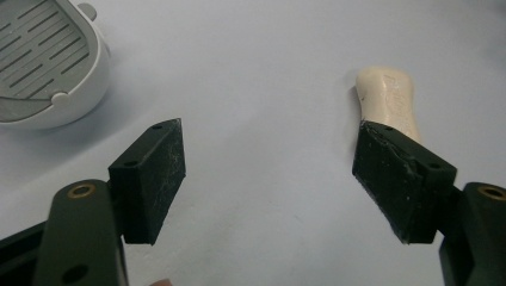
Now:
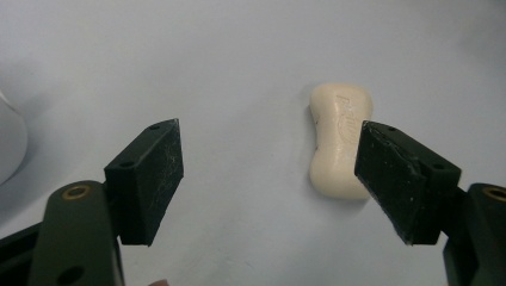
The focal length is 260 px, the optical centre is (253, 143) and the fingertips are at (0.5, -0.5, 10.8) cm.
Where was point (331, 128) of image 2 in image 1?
[379, 101]
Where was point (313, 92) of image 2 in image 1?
[359, 73]
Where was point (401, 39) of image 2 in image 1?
[435, 43]
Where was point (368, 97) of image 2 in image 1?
[410, 79]
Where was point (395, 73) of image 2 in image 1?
[430, 69]
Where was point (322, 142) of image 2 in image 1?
[369, 114]
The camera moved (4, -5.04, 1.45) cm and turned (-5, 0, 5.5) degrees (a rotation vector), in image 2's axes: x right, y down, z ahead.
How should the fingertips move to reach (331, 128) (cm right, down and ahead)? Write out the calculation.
Match in image 1: (379, 101)
Lens distortion: small
With the camera's turn undone = (379, 101) rotated by (5, 0, -5.5) degrees = (376, 65)
Parallax in y = 65 - 128 = -63 px
Pixels from centre = 65 - 143 = -78 px
Depth = (focal length · move down - pixels from centre · move ahead) / parallax = (260 · (-5.04) - (-78) · 1.45) / (-63) = (-1310.4 - (-113.1)) / (-63) = -1197.3 / (-63) = 19.0 cm
Right of the camera = (x - centre x) · depth / focal length = (331 - 253) · 19.0 / 260 = 5.7 cm
Down from the camera = (y - centre y) · depth / focal length = (128 - 143) · 19.0 / 260 = -1.1 cm
Offset = (right, down, depth) - fingertips = (5.7, -1.1, 19.0) - (0.5, -0.5, 10.8) = (5.2, -0.6, 8.2) cm
Would the fingertips close on that exact spot? no
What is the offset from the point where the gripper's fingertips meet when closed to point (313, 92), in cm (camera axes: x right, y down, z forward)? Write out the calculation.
Match in image 1: (359, 73)
Lens distortion: small
With the camera's turn undone = (359, 73) rotated by (5, 0, -5.5) degrees = (354, 38)
Parallax in y = 38 - 92 = -54 px
Pixels from centre = 38 - 143 = -105 px
Depth = (focal length · move down - pixels from centre · move ahead) / parallax = (260 · (-5.04) - (-105) · 1.45) / (-54) = (-1310.4 - (-152.25)) / (-54) = -1158.15 / (-54) = 21.4 cm
Right of the camera = (x - centre x) · depth / focal length = (313 - 253) · 21.4 / 260 = 4.9 cm
Down from the camera = (y - centre y) · depth / focal length = (92 - 143) · 21.4 / 260 = -4.2 cm
Offset = (right, down, depth) - fingertips = (4.9, -4.2, 21.4) - (0.5, -0.5, 10.8) = (4.4, -3.7, 10.6) cm
Would the fingertips close on that exact spot? no
